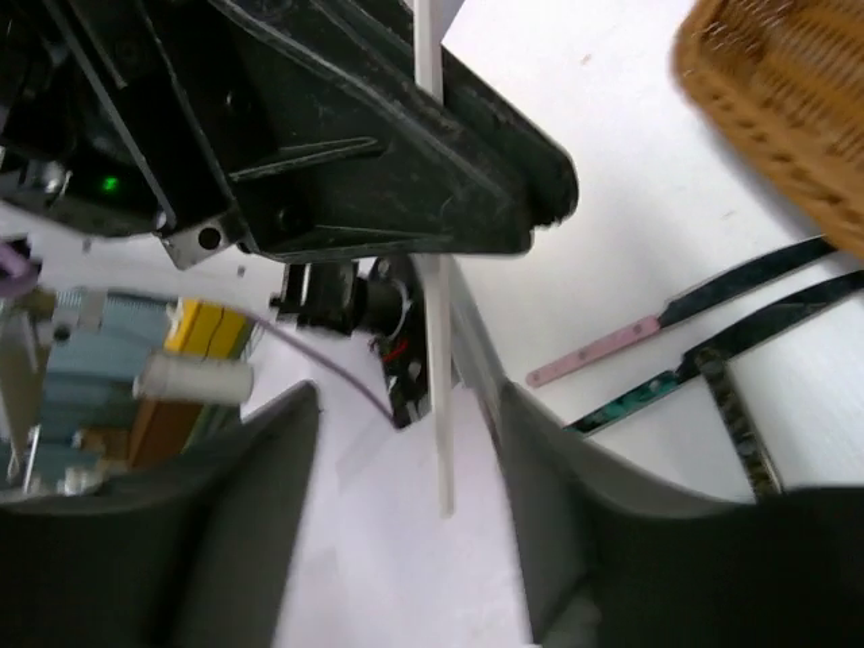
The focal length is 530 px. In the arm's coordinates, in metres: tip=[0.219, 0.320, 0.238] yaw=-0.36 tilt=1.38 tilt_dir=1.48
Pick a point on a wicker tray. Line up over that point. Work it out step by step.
Wicker tray: at (772, 68)
Where the gripper would land: (761, 455)
Error right in the picture ≈ 0.054 m
Error up in the picture ≈ 0.204 m
Picture right, in the arm's axes = (cos(yaw), sin(yaw)) = (cos(-0.36), sin(-0.36)) = (0.936, -0.352)
Picture up, in the arm's axes = (-sin(yaw), cos(yaw)) = (0.352, 0.936)
Move = error right × picture right + error up × picture up = 0.054 × (0.936, -0.352) + 0.204 × (0.352, 0.936) = (0.122, 0.172) m
Target = tip + move = (0.219, 0.320) + (0.122, 0.172) = (0.341, 0.492) m
Distance to move = √(0.122² + 0.172²) = 0.211 m
Lined up before the move (within 0.02 m)? 0.211 ≥ 0.02, so no
